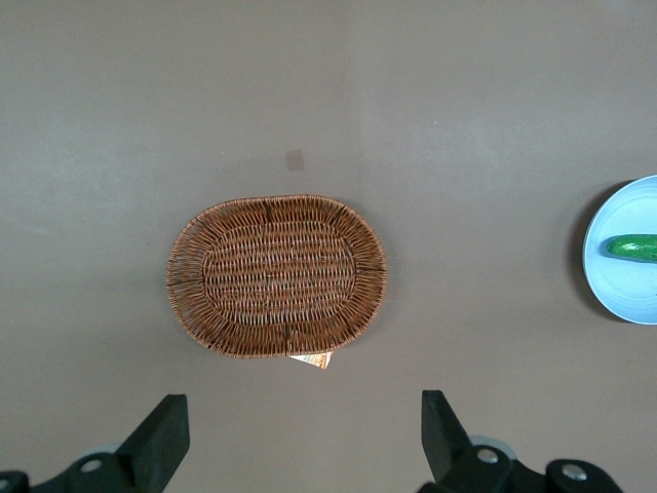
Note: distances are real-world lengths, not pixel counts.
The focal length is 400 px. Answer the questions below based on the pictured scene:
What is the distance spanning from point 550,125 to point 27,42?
72.6cm

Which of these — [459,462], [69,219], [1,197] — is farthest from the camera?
[69,219]

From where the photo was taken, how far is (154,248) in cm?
57.1

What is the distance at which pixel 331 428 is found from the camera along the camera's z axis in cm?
61.4

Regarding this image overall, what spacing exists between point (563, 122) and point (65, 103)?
27.40 inches

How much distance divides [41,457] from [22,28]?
0.614 metres

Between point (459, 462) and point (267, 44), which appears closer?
point (459, 462)

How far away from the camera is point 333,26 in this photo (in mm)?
539

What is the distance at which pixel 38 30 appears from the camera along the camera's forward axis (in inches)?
20.84

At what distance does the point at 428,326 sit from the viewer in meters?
0.598

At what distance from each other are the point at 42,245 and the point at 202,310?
0.809ft

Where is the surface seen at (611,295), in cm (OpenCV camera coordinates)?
(41.5, 6.4, 58.7)

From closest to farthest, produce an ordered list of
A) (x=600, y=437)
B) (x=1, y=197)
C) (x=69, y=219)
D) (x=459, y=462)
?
(x=459, y=462)
(x=1, y=197)
(x=69, y=219)
(x=600, y=437)

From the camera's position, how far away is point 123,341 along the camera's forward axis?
58.6 centimetres

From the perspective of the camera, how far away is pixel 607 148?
0.571 metres

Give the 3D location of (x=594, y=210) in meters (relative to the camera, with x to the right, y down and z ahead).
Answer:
(0.389, -0.062, 0.583)

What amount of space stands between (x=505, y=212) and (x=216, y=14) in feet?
1.602

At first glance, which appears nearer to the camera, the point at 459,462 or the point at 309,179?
the point at 459,462

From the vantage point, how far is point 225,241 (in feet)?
1.860

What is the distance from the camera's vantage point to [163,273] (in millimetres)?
576

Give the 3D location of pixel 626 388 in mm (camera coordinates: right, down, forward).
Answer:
(461, 214, 618)

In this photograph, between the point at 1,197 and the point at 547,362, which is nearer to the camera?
the point at 1,197

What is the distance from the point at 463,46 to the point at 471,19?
0.038 metres
